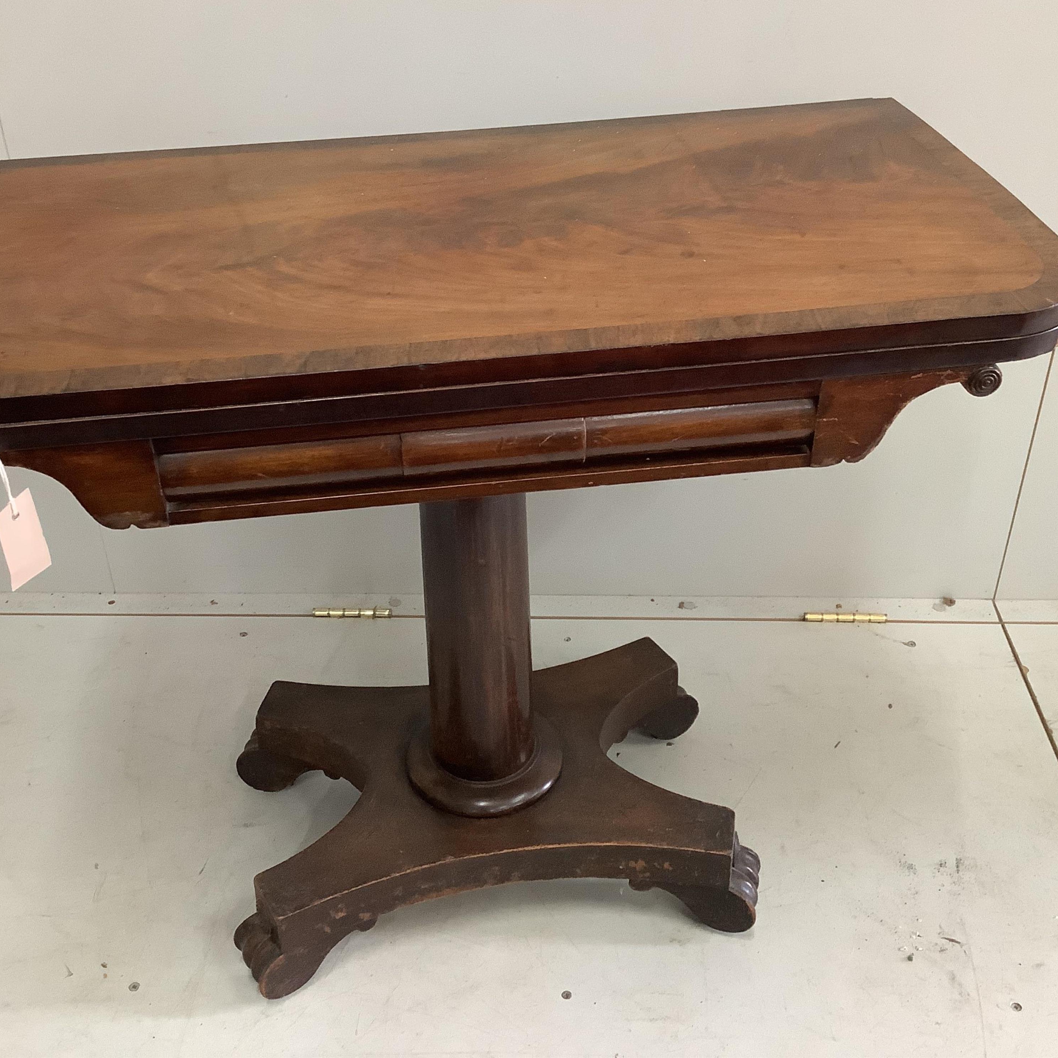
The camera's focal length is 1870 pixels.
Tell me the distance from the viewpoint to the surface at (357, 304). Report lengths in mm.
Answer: 1343 millimeters
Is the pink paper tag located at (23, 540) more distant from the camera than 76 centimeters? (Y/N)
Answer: Y
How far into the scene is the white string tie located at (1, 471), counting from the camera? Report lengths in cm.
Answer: 127.0 centimeters
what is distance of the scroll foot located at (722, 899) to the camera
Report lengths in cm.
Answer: 167.3 centimeters
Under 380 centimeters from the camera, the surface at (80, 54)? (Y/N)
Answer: Y
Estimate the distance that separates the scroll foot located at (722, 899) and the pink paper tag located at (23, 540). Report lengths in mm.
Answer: 718 millimeters
